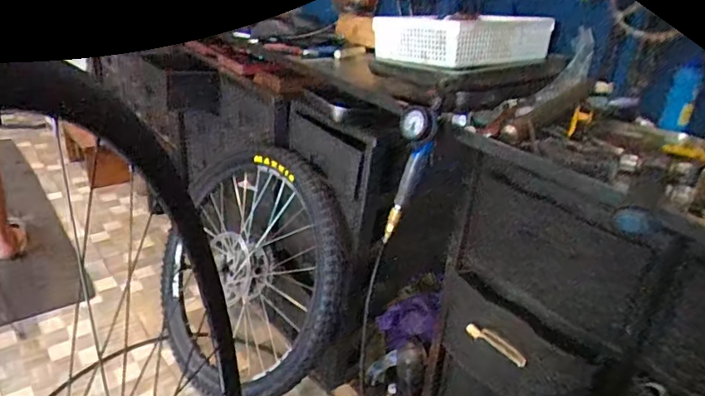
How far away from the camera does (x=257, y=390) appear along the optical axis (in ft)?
4.382

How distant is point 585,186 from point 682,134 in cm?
30.5

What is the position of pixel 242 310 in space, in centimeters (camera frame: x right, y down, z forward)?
(-30.1, 30.7, 141.9)

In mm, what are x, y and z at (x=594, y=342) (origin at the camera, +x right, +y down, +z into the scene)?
(394, 235, 850)

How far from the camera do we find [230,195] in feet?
5.069

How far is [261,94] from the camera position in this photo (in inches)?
60.49

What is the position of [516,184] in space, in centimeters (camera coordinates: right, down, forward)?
(27.3, -2.2, 87.4)

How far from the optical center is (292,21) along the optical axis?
1.487m

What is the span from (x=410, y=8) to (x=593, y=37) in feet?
1.787

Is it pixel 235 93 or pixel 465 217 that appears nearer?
pixel 465 217

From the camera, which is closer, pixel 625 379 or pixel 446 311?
pixel 625 379

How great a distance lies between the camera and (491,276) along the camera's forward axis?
996 mm

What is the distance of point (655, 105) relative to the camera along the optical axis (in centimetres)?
100.7

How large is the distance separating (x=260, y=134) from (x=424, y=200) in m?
0.636

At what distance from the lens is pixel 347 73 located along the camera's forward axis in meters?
1.445

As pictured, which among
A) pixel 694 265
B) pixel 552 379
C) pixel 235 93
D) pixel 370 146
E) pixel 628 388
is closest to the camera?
pixel 694 265

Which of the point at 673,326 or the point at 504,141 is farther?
the point at 504,141

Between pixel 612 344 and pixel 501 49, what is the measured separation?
59.1cm

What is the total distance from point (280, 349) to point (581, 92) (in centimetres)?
94.7

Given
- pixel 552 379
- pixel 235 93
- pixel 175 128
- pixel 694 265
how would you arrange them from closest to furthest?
pixel 694 265 → pixel 552 379 → pixel 235 93 → pixel 175 128

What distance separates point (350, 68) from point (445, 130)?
0.533 meters

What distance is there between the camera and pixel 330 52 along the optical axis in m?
1.495

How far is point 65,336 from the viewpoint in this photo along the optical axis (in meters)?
1.598
